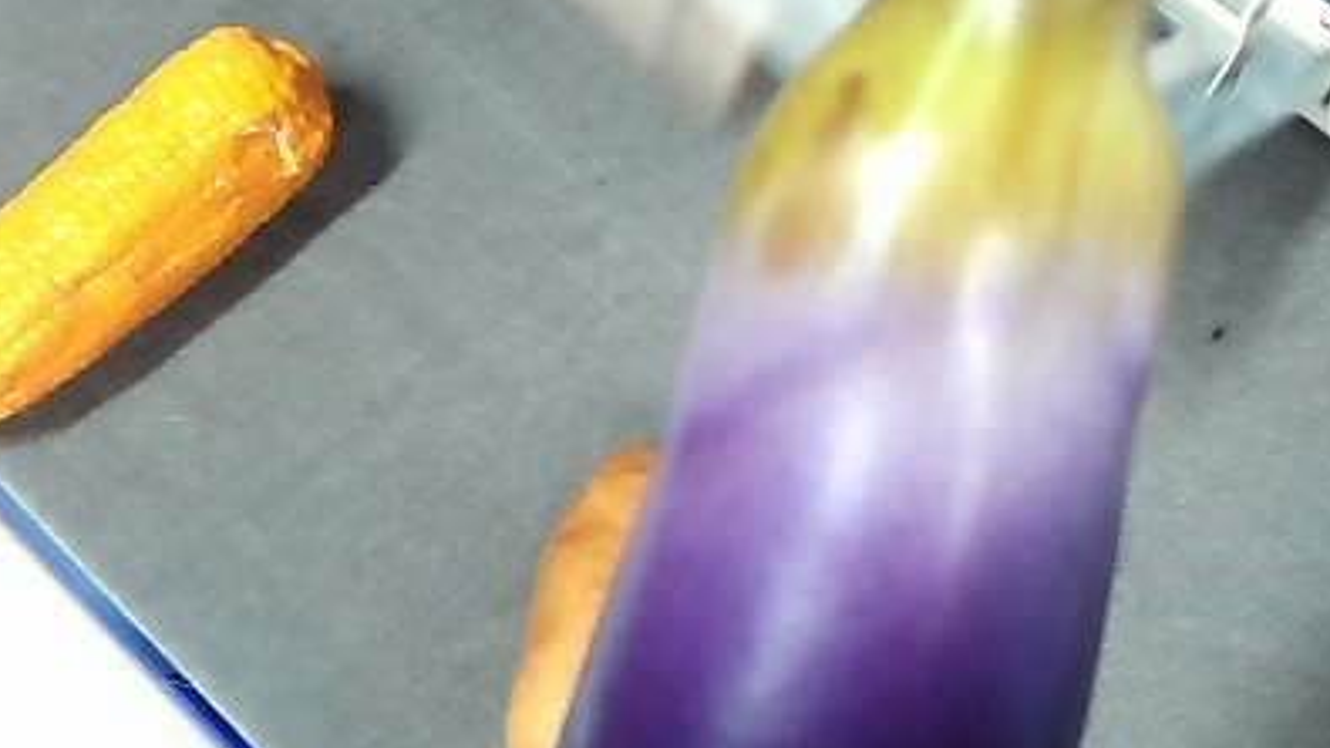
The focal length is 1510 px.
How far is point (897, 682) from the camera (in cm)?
9.5
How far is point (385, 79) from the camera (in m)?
0.440
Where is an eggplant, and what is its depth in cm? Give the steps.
Location: (873, 561)
Opposite edges: (654, 483), (1113, 556)
Size in pixels = √((1113 - 654)² + (556 - 483)²) = 465 px
Actual size ≈ 3.2 cm
Distance from the camera = focal length × actual size / size in pixels = 1510 × 3.2 / 465 = 10.4 cm
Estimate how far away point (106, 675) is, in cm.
38.0
